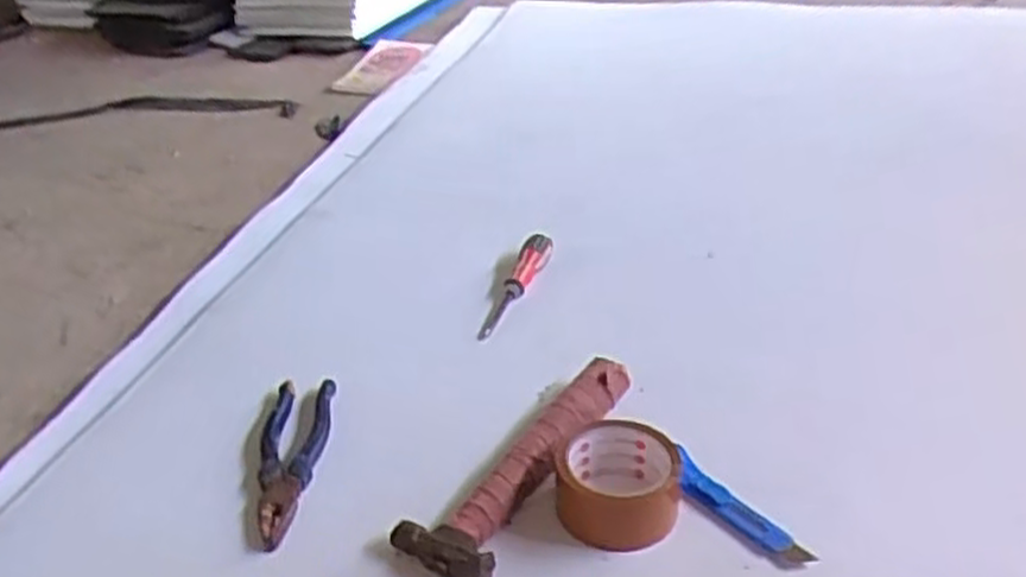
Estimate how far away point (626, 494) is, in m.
0.67
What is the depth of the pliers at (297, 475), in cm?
76.1
